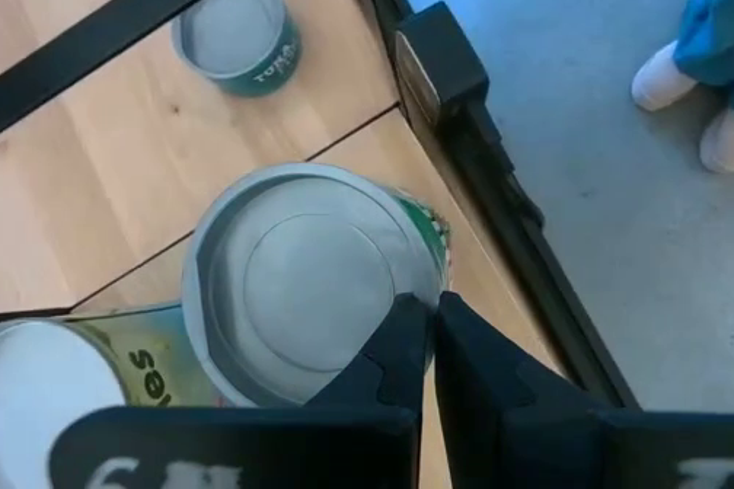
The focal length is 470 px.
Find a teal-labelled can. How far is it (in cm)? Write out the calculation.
Pixel: (235, 32)
Edges: (199, 71), (287, 12)
Apparent size = sqrt((287 - 199)^2 + (71 - 12)^2) = 106 px
Actual size ≈ 5.9 cm
Distance = focal length * actual size / apparent size = 470 * 5.9 / 106 = 26.2 cm
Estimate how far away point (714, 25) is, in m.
0.78
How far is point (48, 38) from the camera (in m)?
0.31
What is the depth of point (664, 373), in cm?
102.6
